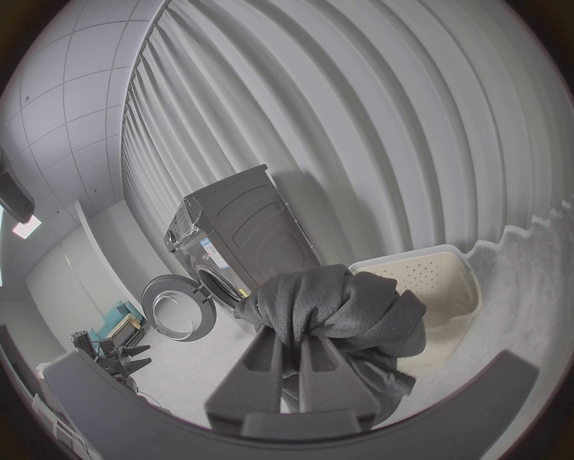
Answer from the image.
(1) Measure how much further back the spot at 237,352 is relative to the spot at 326,140. [centimetres]
Solution: 17.7cm behind.
(2) Depth of the spot at 287,160 from the viewer in centimetres?
Solution: 77.7cm or so.
(3) Is the spot at 352,225 more distant from the camera than 30cm?
Solution: yes
(4) Roughly how far is the spot at 352,225 from the spot at 300,240 in the actual scene in centimetres?
Solution: It's about 28.6cm.
(5) Could you estimate how far the spot at 168,191 is from the camera in centimetres?
Solution: Somewhere near 140.5cm.
(6) Estimate the distance that separates the spot at 237,352 and the spot at 287,160. [centimetres]
Solution: Roughly 122.1cm.
(7) Would you say the spot at 300,240 sits under 47cm away from the camera?
Solution: no
(8) Could you work out the distance between the spot at 305,123 and the spot at 168,191 in centimetres?
Solution: About 158.6cm.
